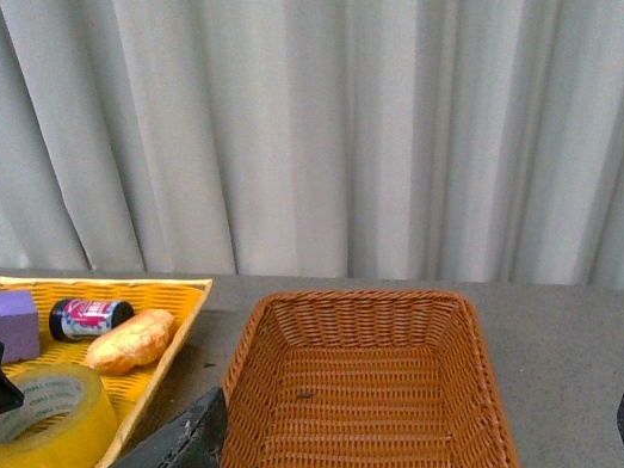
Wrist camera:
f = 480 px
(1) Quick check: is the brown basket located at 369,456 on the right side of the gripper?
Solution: no
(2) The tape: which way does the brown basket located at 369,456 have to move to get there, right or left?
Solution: left
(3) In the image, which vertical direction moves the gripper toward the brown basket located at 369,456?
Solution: down
